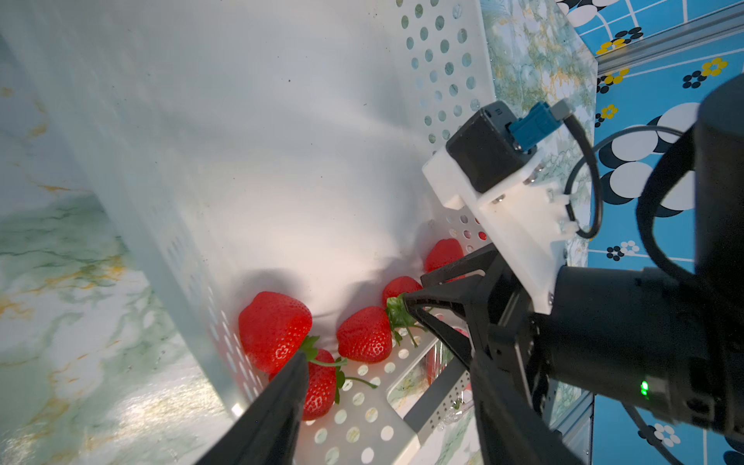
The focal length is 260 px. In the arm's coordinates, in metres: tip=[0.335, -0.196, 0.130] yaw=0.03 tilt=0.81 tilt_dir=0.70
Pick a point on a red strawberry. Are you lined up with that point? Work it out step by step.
Red strawberry: pixel (362, 334)
Where the gripper would land if lowered straight down: (290, 301)
Offset right in the picture ≈ 0.049 m
Offset up in the picture ≈ -0.030 m
Picture right, in the arm's axes = (cos(yaw), sin(yaw)) = (cos(0.03), sin(0.03)) = (1.000, 0.030)
Picture up, in the arm's axes = (-sin(yaw), cos(yaw)) = (-0.030, 1.000)
Move = offset right × picture right + offset up × picture up = 0.049 × (1.000, 0.030) + (-0.030) × (-0.030, 1.000) = (0.050, -0.029) m
New position = tip + move = (0.335, -0.196) + (0.050, -0.029) = (0.385, -0.225) m
Distance to move = √(0.050² + (-0.029)²) = 0.058 m
Lined up (within 0.02 m)? 0.058 ≥ 0.02, so no
